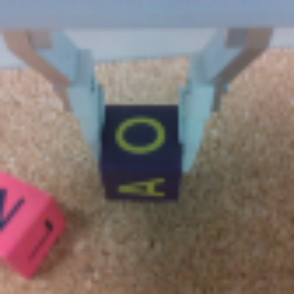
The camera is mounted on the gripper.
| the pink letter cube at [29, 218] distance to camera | 17.5 cm. |
